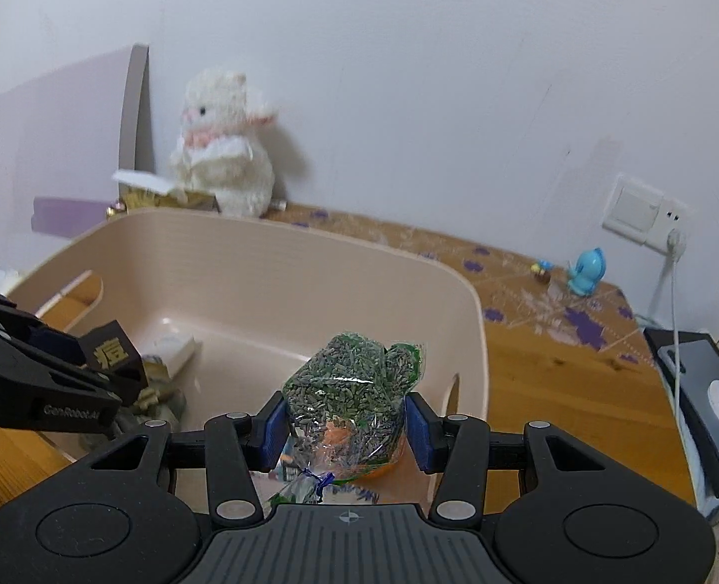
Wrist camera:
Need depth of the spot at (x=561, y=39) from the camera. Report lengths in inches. 14.1
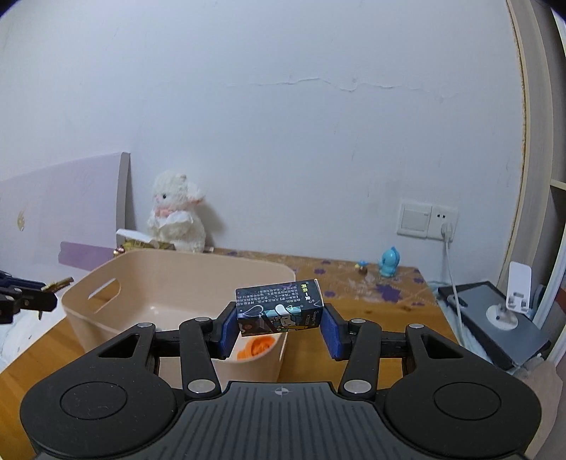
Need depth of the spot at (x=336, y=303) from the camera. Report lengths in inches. 19.6
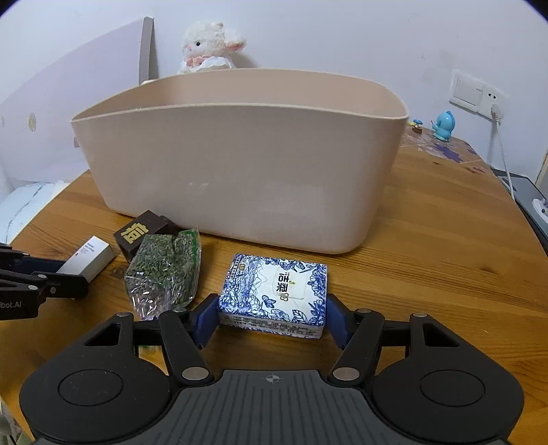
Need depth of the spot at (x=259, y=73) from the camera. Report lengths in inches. 10.8
